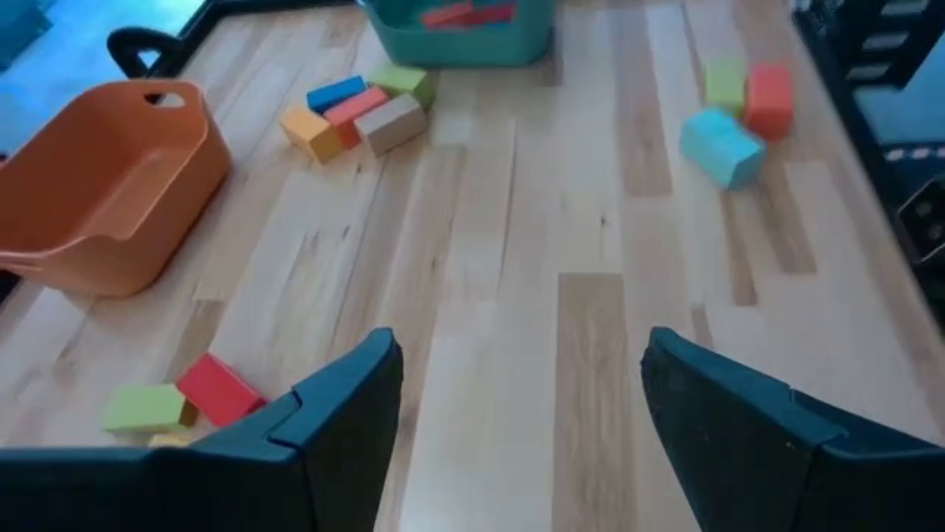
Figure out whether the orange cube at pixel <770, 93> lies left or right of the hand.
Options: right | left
right
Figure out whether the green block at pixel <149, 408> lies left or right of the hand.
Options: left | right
left
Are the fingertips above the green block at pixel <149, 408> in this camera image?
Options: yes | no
yes
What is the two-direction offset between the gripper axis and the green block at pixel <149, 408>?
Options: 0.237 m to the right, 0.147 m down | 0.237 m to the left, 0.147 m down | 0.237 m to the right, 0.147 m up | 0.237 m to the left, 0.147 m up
0.237 m to the left, 0.147 m down
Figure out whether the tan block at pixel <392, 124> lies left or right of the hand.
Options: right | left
left
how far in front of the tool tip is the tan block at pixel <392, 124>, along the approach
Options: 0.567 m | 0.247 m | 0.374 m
0.374 m
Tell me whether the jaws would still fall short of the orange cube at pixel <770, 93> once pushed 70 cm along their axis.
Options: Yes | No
No
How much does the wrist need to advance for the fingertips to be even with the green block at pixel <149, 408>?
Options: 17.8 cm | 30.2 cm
17.8 cm
